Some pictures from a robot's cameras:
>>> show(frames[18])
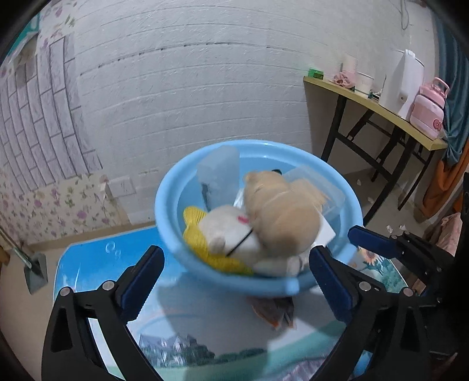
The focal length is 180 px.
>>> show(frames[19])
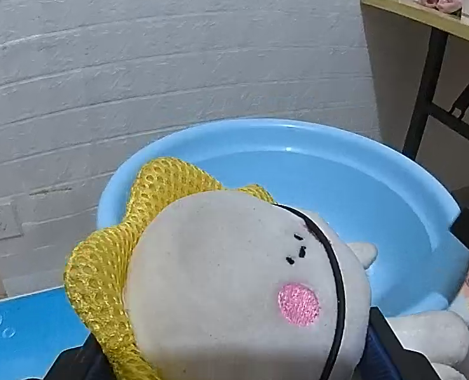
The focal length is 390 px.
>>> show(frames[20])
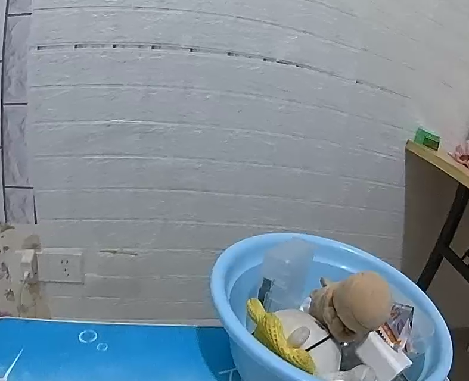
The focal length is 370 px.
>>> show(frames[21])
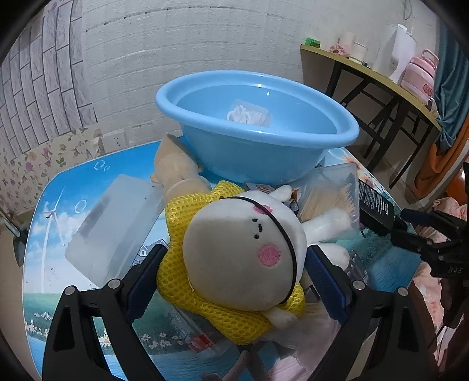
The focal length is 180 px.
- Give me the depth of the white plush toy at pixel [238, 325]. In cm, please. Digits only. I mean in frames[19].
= 8.4
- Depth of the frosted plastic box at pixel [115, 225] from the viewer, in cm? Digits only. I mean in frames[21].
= 12.9
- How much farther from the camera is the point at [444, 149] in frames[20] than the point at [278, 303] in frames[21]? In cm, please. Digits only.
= 79.4
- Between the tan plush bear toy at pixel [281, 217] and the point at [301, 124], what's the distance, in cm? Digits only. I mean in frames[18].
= 80.6
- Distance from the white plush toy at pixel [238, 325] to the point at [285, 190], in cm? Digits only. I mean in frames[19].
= 28.5
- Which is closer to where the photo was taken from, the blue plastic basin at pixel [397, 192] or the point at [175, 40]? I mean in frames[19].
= blue plastic basin at pixel [397, 192]
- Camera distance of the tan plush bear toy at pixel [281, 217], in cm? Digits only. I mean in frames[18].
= 11.7
